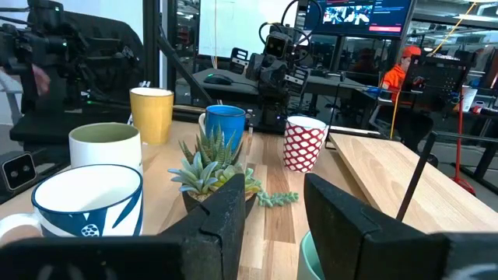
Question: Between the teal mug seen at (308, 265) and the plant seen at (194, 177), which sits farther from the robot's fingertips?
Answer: the plant

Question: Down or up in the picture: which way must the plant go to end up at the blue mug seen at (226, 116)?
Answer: up

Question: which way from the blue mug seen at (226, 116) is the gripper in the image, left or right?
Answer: right

